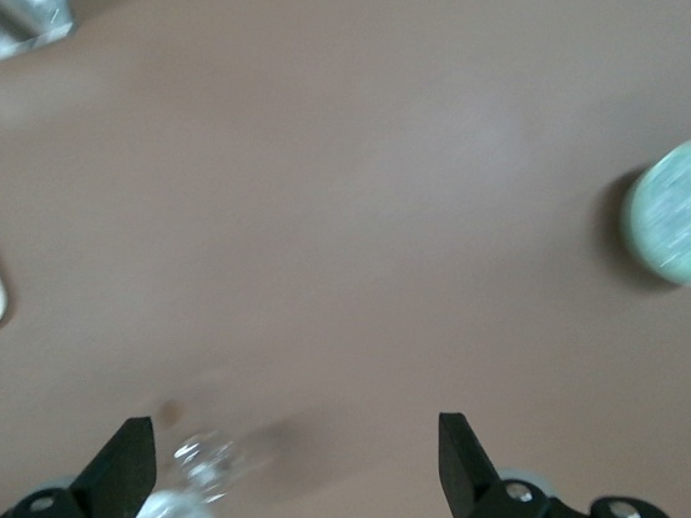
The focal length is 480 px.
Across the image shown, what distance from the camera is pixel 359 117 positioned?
50.6cm

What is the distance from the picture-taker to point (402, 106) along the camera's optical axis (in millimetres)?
509

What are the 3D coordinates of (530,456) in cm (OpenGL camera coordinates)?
(19.6, -20.8, -51.9)

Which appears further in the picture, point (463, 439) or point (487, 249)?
point (487, 249)

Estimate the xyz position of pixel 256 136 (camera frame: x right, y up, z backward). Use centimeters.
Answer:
(-9.3, 12.8, -49.9)

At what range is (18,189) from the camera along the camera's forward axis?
1.588 ft

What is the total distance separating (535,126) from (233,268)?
1.161 feet

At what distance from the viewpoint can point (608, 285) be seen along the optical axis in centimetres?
52.2

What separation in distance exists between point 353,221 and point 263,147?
0.121 m

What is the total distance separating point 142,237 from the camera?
19.40 inches

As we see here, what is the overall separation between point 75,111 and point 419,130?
0.361 metres

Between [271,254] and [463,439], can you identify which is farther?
[271,254]

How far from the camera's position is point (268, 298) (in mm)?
501

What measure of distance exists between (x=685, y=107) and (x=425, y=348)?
38.4cm

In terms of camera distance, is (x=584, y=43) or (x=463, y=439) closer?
(x=463, y=439)

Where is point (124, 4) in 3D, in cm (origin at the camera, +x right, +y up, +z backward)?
(-23.2, 26.7, -48.9)

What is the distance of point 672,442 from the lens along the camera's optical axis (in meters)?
0.528

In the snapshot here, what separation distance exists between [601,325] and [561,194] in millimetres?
146

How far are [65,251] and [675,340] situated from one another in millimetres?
652

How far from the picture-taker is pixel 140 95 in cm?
49.1

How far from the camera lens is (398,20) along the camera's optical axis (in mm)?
507
